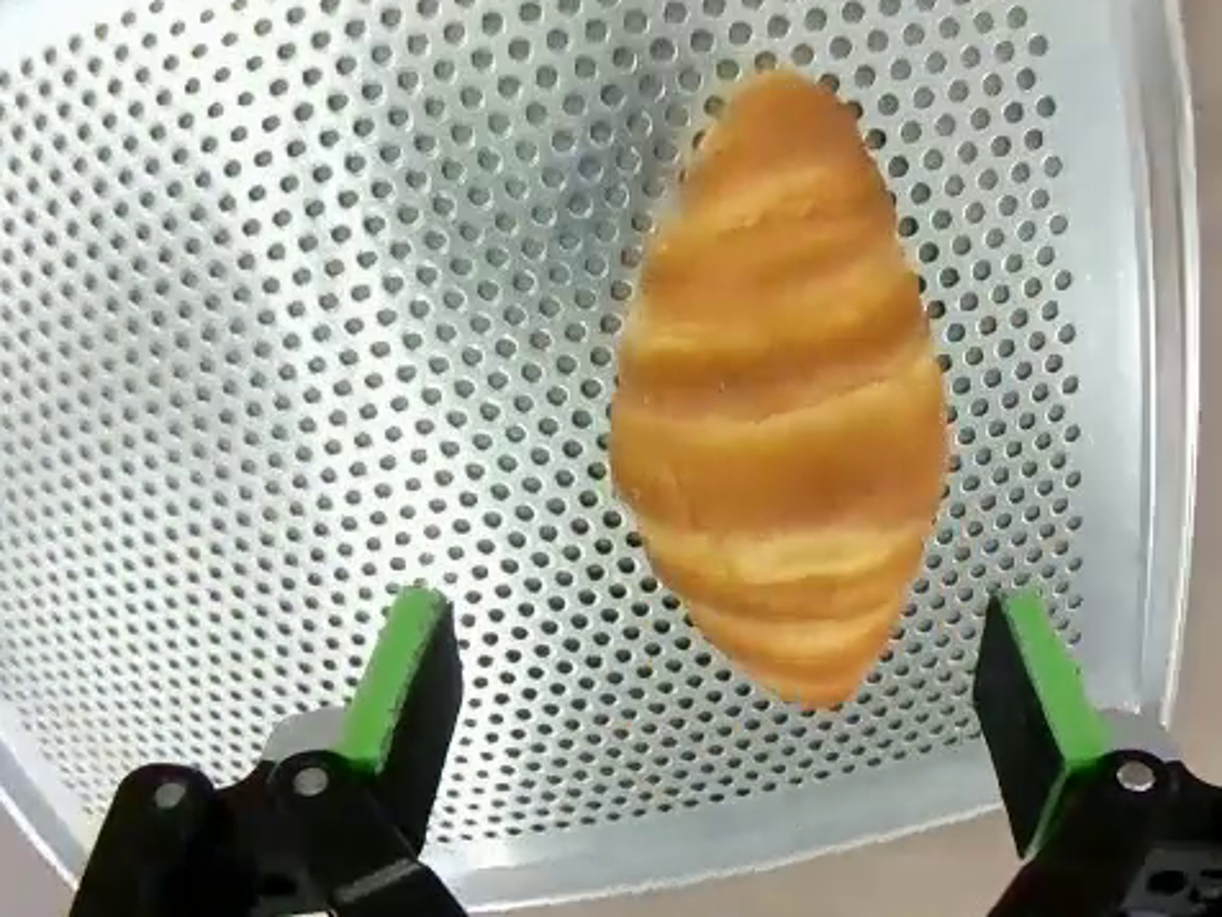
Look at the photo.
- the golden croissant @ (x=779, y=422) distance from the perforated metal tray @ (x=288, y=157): 0.12m.
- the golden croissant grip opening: 0.06m.
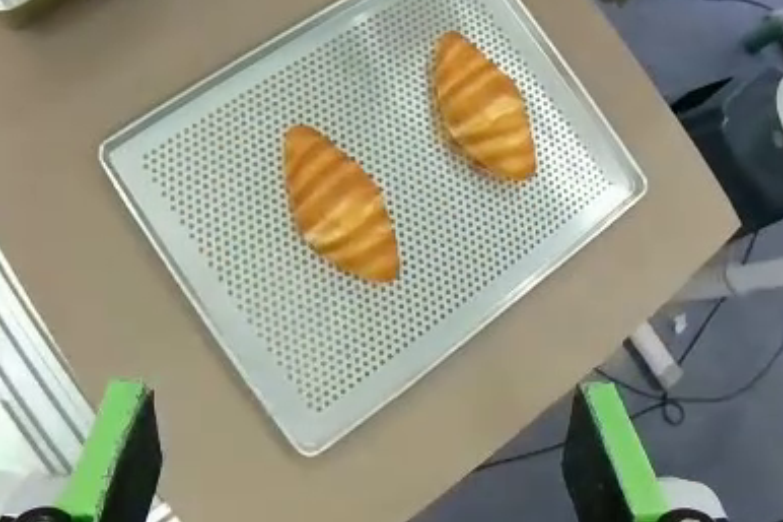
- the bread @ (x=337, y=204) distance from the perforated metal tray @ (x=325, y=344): 0.12m.
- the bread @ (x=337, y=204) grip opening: 0.07m.
